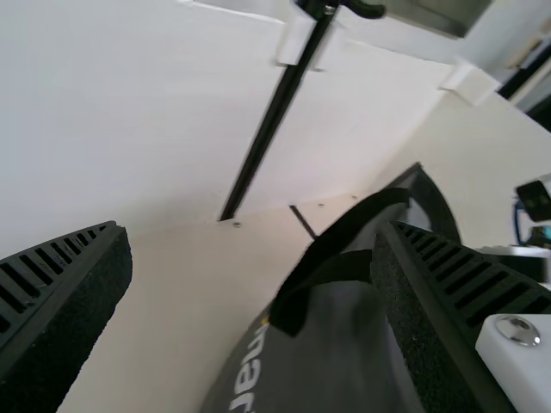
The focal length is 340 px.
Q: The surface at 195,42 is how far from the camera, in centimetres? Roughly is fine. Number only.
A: 37
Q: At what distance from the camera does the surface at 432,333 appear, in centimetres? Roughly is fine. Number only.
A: 7
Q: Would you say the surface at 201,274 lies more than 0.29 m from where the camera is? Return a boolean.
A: True
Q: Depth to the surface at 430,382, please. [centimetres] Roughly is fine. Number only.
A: 8
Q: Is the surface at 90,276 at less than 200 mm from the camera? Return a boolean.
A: True
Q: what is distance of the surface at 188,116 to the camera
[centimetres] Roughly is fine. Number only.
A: 44
